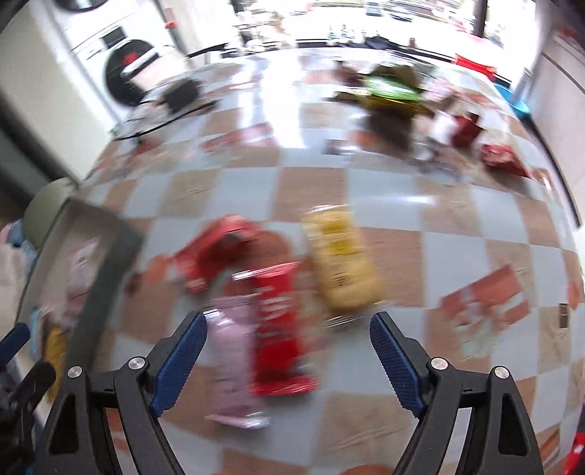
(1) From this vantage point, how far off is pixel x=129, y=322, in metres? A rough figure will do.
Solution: 0.18 metres
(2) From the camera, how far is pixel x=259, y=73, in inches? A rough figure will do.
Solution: 14 inches
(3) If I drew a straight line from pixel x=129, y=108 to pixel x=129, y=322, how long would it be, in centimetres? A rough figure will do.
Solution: 150 centimetres
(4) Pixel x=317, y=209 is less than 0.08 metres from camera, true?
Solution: no
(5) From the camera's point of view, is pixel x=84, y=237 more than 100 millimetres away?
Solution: yes
